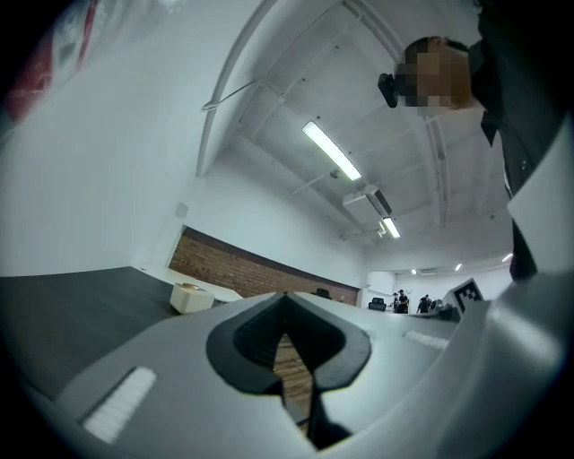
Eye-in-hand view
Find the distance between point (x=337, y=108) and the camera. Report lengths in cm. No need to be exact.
153cm, roughly.

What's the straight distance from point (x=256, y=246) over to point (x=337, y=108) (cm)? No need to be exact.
About 255cm, straight-line.

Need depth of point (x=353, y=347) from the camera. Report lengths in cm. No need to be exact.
Somewhere near 5cm.

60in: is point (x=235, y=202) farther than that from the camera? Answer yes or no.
yes

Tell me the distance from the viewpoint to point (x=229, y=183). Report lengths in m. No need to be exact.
That's 2.20m.

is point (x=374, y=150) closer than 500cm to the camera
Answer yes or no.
yes

